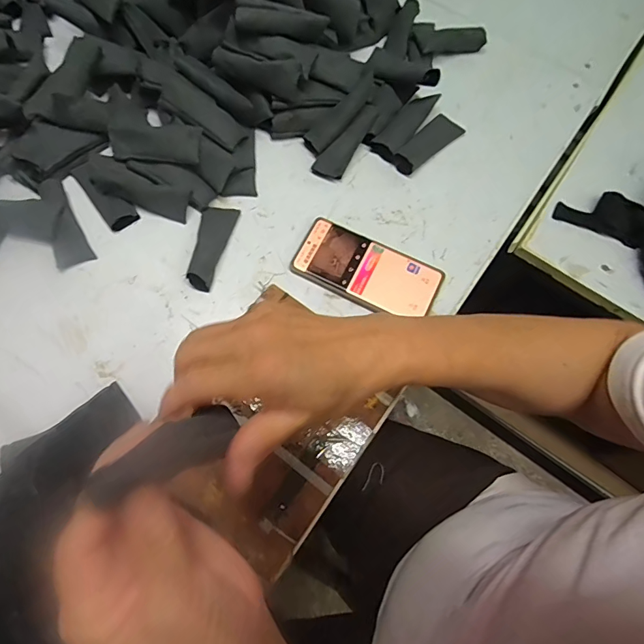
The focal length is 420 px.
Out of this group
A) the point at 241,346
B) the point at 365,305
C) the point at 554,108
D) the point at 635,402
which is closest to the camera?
the point at 241,346

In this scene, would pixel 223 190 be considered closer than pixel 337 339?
No

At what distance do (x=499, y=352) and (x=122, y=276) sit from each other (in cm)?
39.2

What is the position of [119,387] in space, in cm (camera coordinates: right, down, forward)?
(-20.8, 6.7, 41.7)

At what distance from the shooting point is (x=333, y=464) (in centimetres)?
40.2

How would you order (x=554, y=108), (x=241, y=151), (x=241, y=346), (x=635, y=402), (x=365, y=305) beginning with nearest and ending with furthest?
(x=241, y=346), (x=635, y=402), (x=365, y=305), (x=241, y=151), (x=554, y=108)

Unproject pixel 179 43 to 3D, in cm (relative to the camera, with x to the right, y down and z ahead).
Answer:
(-18.2, -35.2, 51.9)

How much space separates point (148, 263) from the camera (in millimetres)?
470

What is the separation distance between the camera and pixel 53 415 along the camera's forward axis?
40.5 centimetres

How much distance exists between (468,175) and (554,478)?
3.166 feet

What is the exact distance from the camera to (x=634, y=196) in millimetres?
502

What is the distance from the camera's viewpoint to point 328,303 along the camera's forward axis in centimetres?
47.0

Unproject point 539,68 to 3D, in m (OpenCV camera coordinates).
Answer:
(0.281, -0.328, 0.557)

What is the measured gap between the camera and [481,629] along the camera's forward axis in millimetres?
288

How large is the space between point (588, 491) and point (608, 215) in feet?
2.688

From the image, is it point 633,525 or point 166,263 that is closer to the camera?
point 633,525

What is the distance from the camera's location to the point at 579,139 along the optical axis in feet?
1.849

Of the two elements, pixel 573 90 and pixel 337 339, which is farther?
pixel 573 90

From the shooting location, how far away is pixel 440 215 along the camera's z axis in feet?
1.703

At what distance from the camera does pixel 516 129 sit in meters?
0.555

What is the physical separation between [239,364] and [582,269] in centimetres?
45.2

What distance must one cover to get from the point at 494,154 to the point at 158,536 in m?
0.565

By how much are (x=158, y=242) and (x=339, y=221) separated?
0.216m
